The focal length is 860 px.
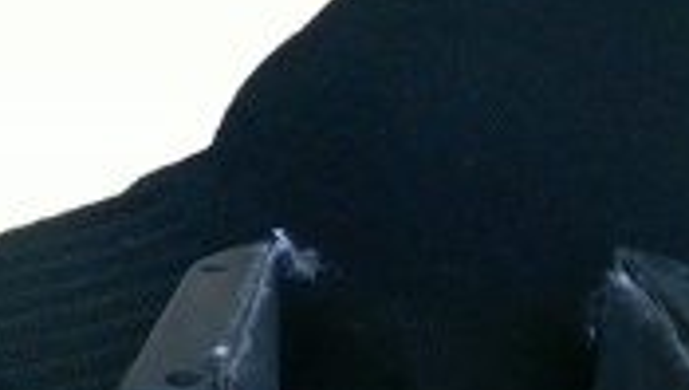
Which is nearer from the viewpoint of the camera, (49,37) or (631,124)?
(631,124)

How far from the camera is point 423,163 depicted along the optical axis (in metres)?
0.110

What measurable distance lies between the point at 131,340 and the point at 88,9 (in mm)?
69

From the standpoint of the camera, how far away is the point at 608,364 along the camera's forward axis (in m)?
0.093

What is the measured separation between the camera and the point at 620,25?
0.127 m

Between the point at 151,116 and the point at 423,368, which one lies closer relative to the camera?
the point at 423,368

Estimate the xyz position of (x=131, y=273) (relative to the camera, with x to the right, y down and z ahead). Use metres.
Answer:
(-0.026, 0.010, 0.103)

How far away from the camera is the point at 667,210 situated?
4.23 inches

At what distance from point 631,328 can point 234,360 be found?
42 millimetres

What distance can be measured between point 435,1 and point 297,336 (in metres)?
0.057

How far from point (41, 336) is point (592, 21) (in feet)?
0.286

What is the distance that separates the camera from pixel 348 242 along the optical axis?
0.105 m

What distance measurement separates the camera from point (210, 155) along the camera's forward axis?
114 mm

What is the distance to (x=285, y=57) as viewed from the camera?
0.406ft

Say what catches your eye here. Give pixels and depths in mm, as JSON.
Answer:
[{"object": "black fabric", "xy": [521, 72], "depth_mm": 120}]

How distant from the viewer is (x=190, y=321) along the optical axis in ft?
0.273

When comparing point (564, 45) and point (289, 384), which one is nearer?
point (289, 384)

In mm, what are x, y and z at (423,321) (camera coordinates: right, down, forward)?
(9, 15, 100)
